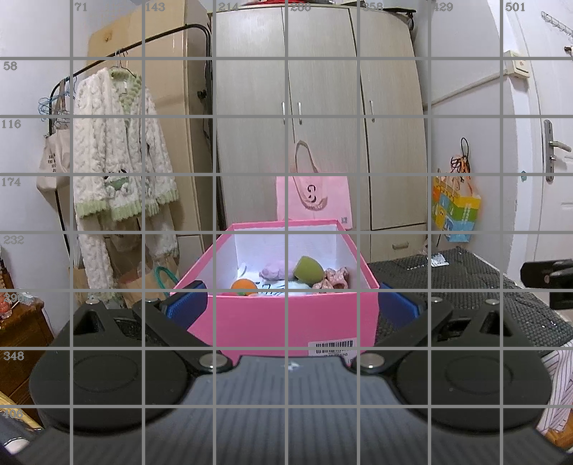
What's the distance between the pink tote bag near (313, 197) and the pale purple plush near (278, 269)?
Best guess: 73.5 cm.

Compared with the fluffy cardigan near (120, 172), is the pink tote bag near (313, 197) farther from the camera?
Yes.

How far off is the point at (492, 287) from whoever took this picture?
36.5 cm.

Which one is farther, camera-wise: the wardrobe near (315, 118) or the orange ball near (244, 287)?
That's the wardrobe.

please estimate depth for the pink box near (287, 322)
The pink box near (287, 322) sits about 23.5 cm away.

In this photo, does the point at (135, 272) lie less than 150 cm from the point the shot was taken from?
Yes.

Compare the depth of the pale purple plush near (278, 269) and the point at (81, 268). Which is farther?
The point at (81, 268) is further.

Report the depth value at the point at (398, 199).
Looks like 129.3 cm.

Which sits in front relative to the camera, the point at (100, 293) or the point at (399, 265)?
That's the point at (399, 265).

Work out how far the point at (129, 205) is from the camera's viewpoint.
Its depth is about 91.7 cm.

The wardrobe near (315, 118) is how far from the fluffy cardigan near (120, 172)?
They're about 87.8 cm apart.

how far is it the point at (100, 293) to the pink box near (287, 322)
It's about 95.8 cm.

